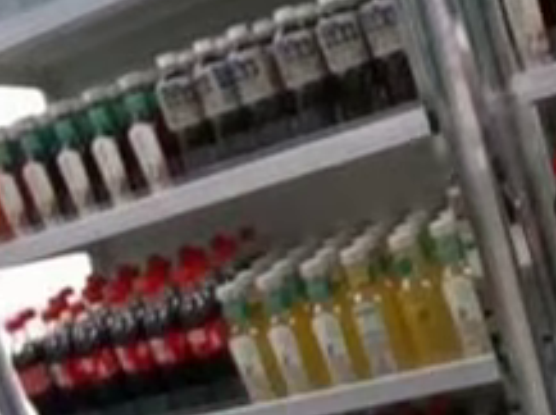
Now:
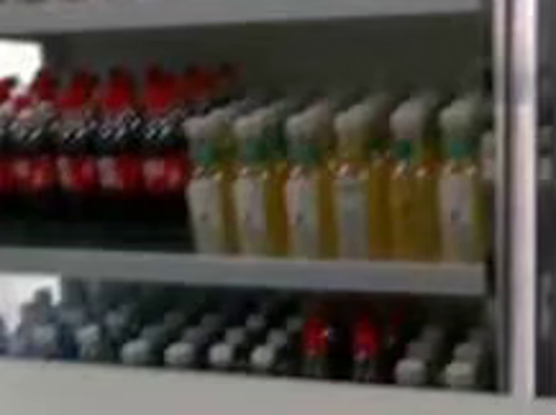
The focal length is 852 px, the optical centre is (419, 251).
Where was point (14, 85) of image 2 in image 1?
[70, 294]
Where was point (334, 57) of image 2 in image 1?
[336, 199]
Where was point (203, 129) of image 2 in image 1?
[232, 291]
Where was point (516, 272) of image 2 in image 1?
[517, 348]
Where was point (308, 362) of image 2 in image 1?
out of view
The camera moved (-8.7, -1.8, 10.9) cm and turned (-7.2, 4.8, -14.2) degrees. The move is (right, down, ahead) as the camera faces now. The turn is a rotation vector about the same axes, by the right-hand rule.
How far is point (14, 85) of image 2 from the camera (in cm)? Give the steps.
In image 1: (70, 294)
Lens distortion: small
With the camera's turn undone = (70, 294) rotated by (7.2, -4.8, 14.2) degrees = (-6, 87)
Shift in x = -6 − 14 = -20 px
Pixels from centre = -6 − 419 = -425 px
Depth = (focal length × move right − pixels from centre × move ahead) ÷ shift = (852 × (-8.7) − (-425) × 10.9) ÷ (-20) = (-7412.4 − (-4632.5)) ÷ (-20) = -2779.9 ÷ (-20) = 139.0 cm
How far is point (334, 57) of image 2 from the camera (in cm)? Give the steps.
In image 1: (336, 199)
Lens distortion: small
With the camera's turn undone = (336, 199) rotated by (7.2, -4.8, 14.2) degrees = (291, 62)
Shift in x = 291 − 334 = -43 px
Pixels from centre = 291 − 419 = -128 px
Depth = (focal length × move right − pixels from centre × move ahead) ÷ shift = (852 × (-8.7) − (-128) × 10.9) ÷ (-43) = (-7412.4 − (-1395.2)) ÷ (-43) = -6017.2 ÷ (-43) = 139.9 cm
